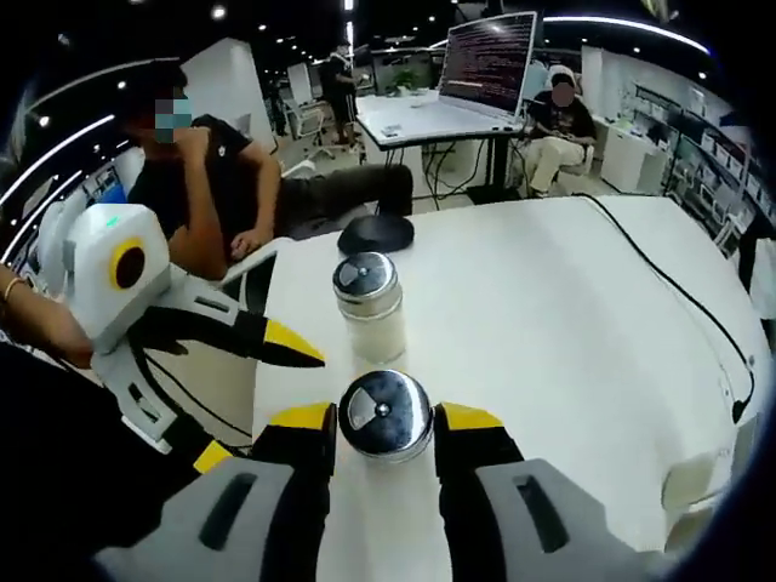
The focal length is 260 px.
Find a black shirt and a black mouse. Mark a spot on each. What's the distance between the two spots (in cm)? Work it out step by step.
Black shirt: at (572, 120), depth ≈ 119.3 cm
Black mouse: at (383, 233), depth ≈ 31.7 cm
Difference in the image plane ≈ 186.2 cm
Depth difference = 119.3 - 31.7 = 87.6 cm
Distance = sqrt(difference in the image plane^2 + depth difference^2) = sqrt(186.2^2 + 87.6^2) = 205.8 cm
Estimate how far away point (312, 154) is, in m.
3.111
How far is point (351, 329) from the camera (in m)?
0.192
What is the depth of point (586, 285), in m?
0.239
